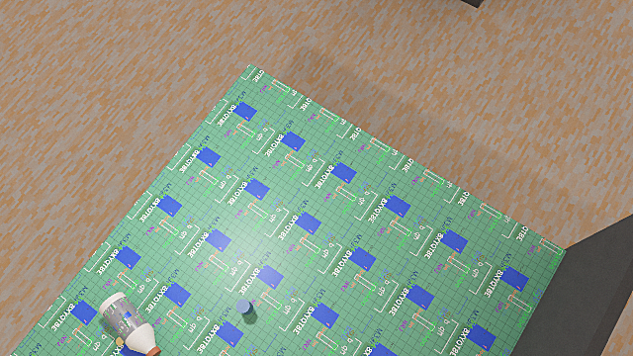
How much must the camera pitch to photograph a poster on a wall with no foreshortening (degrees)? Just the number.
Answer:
70
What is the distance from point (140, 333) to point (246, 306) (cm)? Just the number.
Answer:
23.0
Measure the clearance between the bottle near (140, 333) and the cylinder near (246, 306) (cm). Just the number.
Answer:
18.3
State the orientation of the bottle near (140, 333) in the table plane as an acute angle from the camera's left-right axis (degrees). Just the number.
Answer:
45
